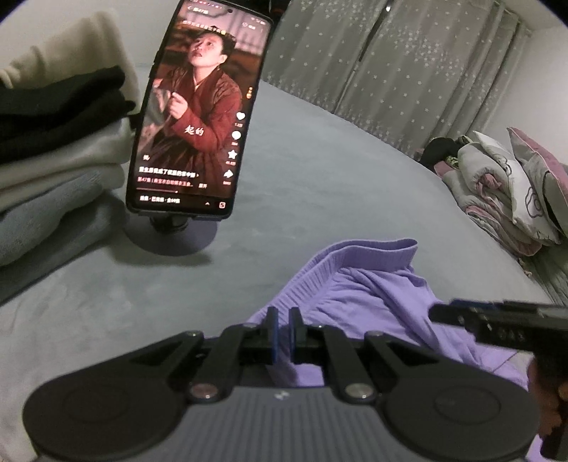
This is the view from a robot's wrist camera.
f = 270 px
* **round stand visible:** True
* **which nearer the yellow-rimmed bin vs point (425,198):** Yellow-rimmed bin not visible
